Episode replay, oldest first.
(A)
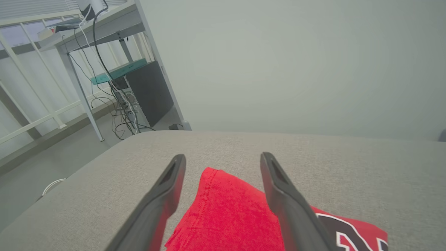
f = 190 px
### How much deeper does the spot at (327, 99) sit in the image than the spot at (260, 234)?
0.430 metres

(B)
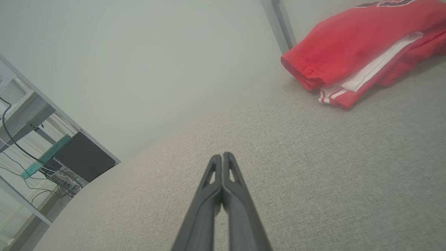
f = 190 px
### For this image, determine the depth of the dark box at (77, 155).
1.542 metres

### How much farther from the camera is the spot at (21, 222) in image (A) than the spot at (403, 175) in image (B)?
0.183 metres

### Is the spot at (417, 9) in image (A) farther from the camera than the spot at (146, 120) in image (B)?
no

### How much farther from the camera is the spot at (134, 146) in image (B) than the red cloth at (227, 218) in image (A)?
0.754 metres

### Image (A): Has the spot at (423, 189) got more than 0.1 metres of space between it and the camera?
yes

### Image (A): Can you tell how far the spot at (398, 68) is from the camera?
0.483 metres

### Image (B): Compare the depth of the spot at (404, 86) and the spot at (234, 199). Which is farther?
the spot at (404, 86)

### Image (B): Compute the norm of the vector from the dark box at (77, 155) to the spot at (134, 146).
1.008 metres

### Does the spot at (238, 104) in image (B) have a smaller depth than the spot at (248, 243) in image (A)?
no

